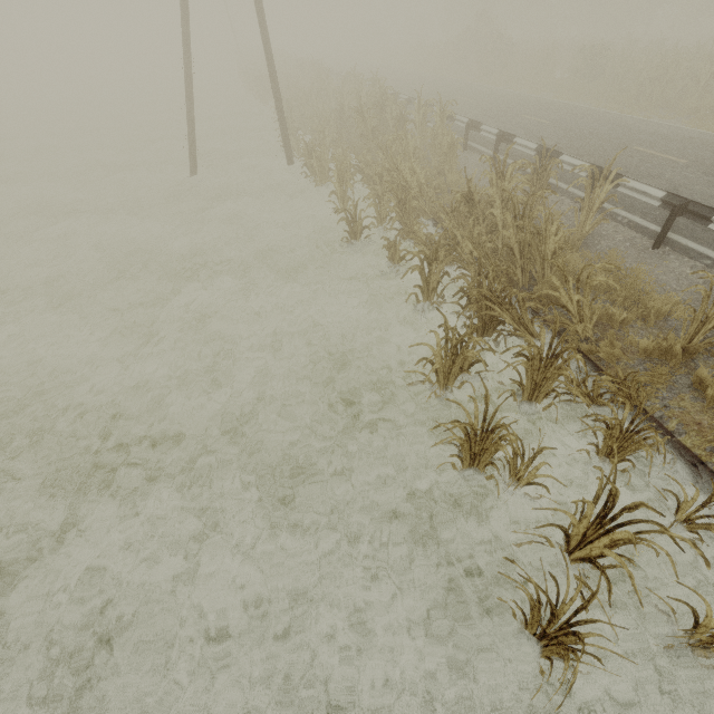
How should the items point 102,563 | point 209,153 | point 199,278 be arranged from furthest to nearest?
1. point 209,153
2. point 199,278
3. point 102,563

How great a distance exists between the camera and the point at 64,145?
2225 cm

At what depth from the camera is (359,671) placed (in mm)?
3473

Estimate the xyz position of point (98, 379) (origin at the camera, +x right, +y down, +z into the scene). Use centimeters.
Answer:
(-486, 43, 671)

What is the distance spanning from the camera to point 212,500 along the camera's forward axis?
15.9 feet

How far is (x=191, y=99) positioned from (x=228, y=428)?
41.2ft

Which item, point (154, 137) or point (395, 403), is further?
point (154, 137)

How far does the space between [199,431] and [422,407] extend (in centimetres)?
358

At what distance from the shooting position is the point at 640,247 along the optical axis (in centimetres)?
729

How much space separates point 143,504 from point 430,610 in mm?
3896

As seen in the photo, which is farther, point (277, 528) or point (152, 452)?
point (152, 452)

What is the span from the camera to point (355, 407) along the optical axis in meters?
5.82

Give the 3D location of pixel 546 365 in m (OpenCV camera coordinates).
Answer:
(2.39, 0.11, 4.50)

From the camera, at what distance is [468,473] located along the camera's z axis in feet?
14.5

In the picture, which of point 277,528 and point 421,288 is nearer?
point 277,528

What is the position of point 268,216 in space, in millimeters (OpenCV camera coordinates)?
(-2921, -4611, 11758)

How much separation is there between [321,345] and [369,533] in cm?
364

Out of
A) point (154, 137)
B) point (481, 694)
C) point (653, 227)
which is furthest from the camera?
point (154, 137)

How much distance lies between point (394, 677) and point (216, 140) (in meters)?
23.9
